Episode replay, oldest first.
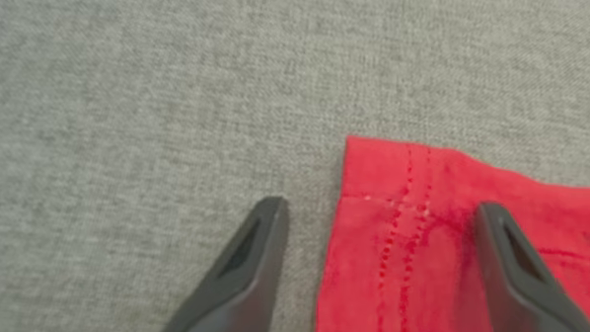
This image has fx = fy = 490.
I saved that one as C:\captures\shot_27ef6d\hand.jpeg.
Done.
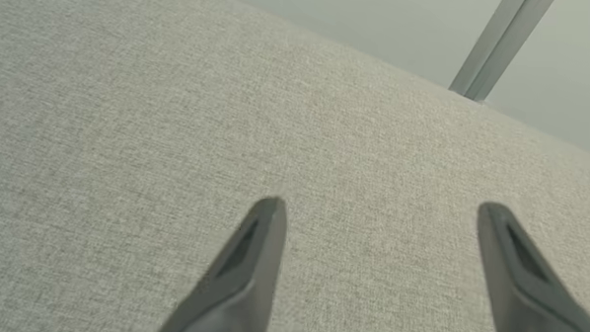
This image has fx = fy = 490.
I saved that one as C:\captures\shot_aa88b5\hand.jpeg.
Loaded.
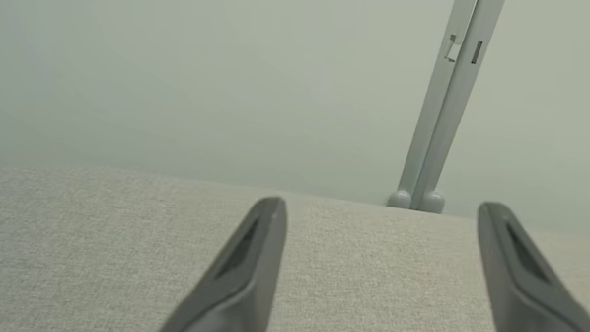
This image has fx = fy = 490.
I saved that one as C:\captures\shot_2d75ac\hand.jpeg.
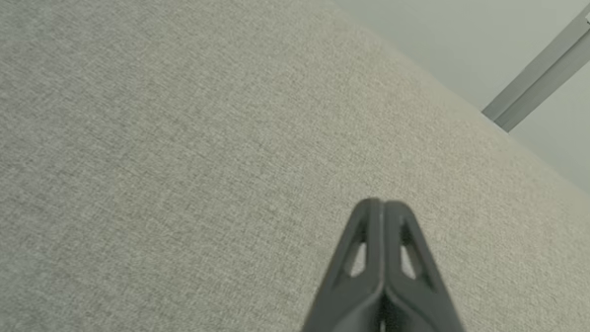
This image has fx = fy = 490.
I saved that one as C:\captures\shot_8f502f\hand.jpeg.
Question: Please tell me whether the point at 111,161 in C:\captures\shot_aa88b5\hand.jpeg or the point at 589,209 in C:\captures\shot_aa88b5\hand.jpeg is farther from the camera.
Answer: Probably the point at 589,209 in C:\captures\shot_aa88b5\hand.jpeg.

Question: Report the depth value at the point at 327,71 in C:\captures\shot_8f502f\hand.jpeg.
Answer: It's about 33.0 centimeters away.

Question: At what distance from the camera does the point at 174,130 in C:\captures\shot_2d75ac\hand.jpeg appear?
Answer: Approximately 64.0 centimeters.

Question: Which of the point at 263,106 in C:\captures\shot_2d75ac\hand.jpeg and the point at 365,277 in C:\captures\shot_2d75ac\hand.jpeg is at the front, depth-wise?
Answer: The point at 365,277 in C:\captures\shot_2d75ac\hand.jpeg, by the look of it.

